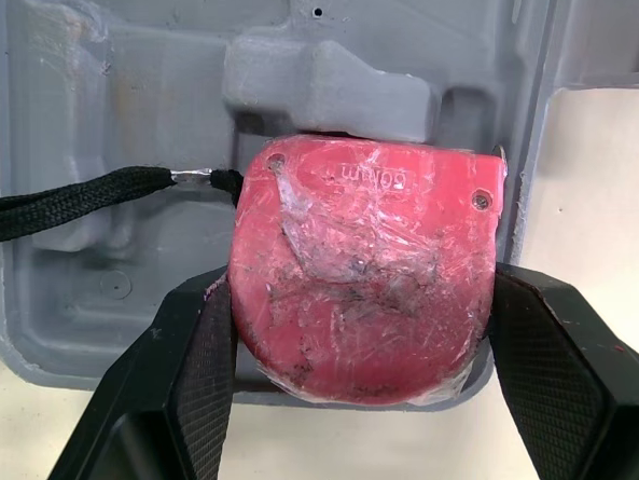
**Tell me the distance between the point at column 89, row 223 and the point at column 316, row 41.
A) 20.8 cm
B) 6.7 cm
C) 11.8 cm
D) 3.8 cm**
B

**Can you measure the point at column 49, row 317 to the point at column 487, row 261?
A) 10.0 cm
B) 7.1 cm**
A

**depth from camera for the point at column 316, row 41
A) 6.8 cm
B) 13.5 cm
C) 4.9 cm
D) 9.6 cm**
D

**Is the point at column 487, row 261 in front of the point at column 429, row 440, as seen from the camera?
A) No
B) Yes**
B

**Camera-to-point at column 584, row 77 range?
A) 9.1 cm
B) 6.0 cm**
A

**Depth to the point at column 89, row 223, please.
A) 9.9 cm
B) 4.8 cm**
A

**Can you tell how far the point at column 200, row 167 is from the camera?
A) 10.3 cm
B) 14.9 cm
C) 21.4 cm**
A

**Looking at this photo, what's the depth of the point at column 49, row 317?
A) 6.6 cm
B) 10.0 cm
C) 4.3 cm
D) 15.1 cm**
B

